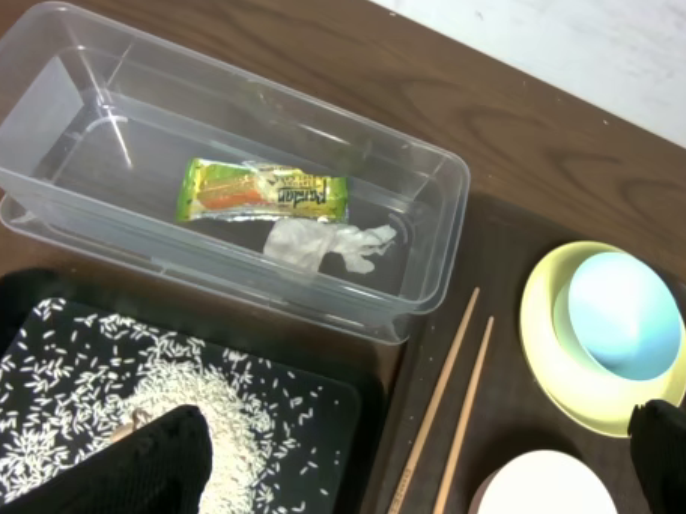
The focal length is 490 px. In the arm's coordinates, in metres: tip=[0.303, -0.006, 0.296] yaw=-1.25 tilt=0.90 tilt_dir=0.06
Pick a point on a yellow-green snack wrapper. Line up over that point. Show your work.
Yellow-green snack wrapper: pixel (251, 190)
Where the gripper would land: (286, 453)
Offset right in the image ≈ -0.052 m
Offset up in the image ≈ 0.204 m
Image right, in the arm's axes = (cos(yaw), sin(yaw)) = (cos(-1.25), sin(-1.25)) = (0.315, -0.949)
Image up, in the arm's axes = (-sin(yaw), cos(yaw)) = (0.949, 0.315)
Move = offset right · image right + offset up · image up = -0.052 · (0.315, -0.949) + 0.204 · (0.949, 0.315) = (0.177, 0.114) m
Goal = tip + move = (0.303, -0.006) + (0.177, 0.114) = (0.480, 0.108) m
Distance to move = √(0.177² + 0.114²) = 0.211 m
Lined up to begin with (within 0.02 m)? 0.211 ≥ 0.02, so no
